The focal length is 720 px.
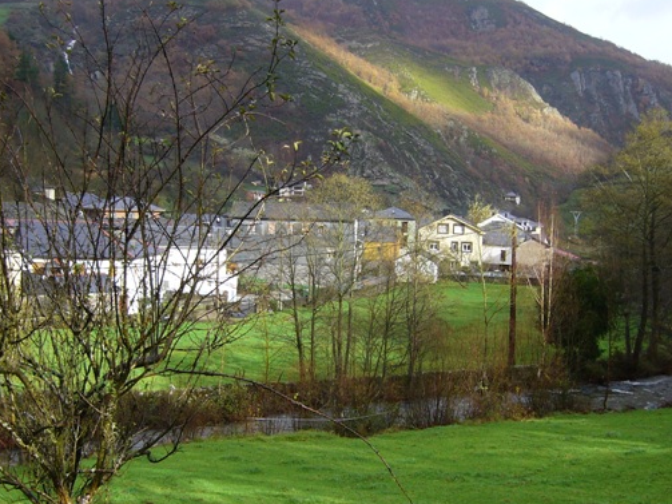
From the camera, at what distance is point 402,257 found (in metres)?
34.3

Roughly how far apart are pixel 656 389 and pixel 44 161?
34.5 m

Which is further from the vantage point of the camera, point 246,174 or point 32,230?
point 32,230

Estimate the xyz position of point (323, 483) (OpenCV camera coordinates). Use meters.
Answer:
(-0.32, 5.99, 18.39)

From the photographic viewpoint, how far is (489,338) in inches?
1489

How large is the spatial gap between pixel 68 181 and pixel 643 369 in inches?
1458

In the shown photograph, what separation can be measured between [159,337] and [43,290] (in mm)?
1403

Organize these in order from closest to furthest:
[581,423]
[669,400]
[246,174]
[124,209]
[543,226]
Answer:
[246,174] < [124,209] < [581,423] < [669,400] < [543,226]

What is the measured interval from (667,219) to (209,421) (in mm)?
26783

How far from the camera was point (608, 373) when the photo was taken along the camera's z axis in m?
33.8

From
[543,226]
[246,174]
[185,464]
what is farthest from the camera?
[543,226]

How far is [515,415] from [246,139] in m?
26.1

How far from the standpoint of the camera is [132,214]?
7431 mm

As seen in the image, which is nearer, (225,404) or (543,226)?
(225,404)

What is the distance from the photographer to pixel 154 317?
6742 mm

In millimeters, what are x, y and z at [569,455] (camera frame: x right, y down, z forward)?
(7031, 6127, 21687)

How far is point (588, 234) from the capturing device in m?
44.2

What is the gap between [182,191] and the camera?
244 inches

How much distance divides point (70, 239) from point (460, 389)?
26.7 meters

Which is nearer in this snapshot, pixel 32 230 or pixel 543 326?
pixel 32 230

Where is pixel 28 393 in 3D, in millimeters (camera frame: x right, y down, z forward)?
(-2963, 1365, 6753)

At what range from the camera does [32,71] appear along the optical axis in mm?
76244

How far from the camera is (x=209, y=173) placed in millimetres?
6700
